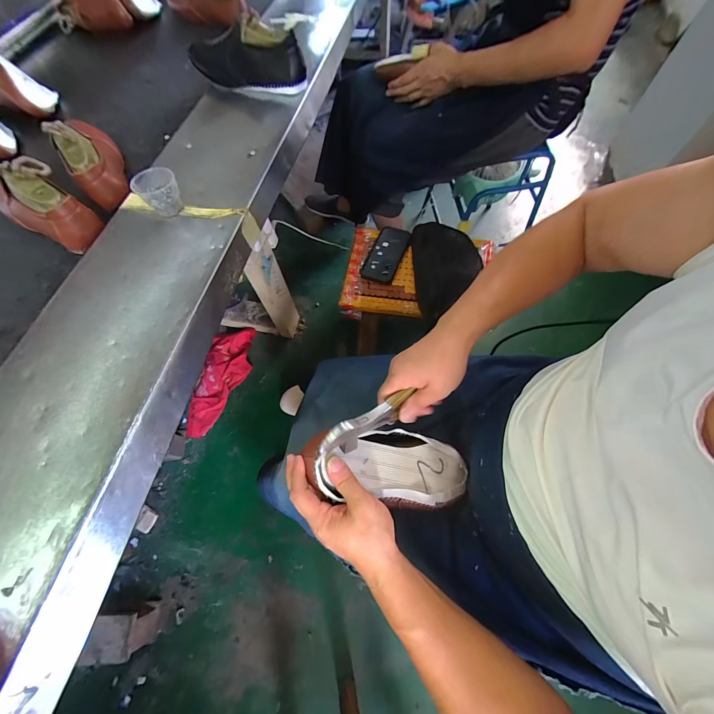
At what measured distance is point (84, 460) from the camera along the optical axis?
35.6 cm

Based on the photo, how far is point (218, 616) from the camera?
861mm

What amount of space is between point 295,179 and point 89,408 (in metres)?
1.443

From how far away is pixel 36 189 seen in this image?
48.6 centimetres

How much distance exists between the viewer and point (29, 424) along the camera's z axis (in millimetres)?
374

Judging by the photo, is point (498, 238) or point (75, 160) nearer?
point (75, 160)

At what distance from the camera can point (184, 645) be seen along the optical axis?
840 mm

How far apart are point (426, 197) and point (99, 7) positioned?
1.130 meters

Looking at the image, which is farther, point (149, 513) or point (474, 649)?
point (149, 513)

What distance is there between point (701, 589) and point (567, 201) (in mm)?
1939

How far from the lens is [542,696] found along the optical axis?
0.263 m

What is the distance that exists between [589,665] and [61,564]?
1.806 feet

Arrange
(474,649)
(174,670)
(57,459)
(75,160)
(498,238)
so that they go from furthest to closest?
1. (498,238)
2. (174,670)
3. (75,160)
4. (57,459)
5. (474,649)

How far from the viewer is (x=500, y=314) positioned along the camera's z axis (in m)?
0.356

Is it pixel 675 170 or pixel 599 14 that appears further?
pixel 599 14

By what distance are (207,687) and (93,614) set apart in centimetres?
77.1

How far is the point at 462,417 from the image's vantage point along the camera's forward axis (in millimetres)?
476

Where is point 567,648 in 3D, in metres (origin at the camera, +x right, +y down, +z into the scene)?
(0.220, 0.305, 0.321)

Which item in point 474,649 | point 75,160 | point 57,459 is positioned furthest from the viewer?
point 75,160

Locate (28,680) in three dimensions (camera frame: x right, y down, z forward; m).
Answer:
(-0.310, 0.306, 0.290)

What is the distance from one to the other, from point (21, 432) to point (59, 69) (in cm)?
128.7

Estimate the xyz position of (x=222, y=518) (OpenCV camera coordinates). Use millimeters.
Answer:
(-417, 501, 953)

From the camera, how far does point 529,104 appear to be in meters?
0.732
